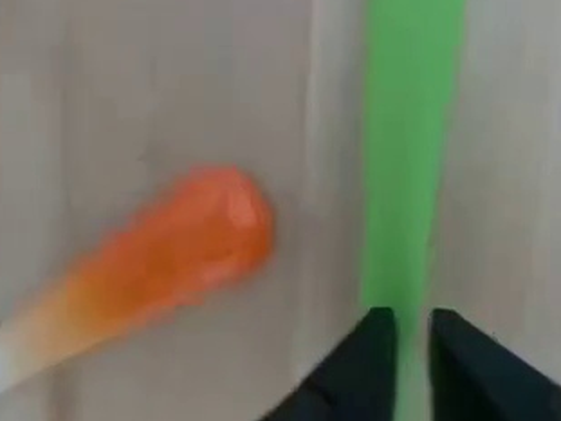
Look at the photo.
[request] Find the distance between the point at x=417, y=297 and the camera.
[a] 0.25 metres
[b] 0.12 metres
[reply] b
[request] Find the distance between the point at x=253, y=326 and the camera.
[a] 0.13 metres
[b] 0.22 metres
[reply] a
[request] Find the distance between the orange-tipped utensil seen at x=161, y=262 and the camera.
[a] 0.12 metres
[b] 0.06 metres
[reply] a
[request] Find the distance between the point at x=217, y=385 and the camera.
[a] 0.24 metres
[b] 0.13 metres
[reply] b
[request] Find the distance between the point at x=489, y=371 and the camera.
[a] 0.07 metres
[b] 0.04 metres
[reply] a
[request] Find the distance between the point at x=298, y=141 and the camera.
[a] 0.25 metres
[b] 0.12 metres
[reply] b
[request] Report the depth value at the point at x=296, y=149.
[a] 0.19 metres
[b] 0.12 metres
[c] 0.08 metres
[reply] b
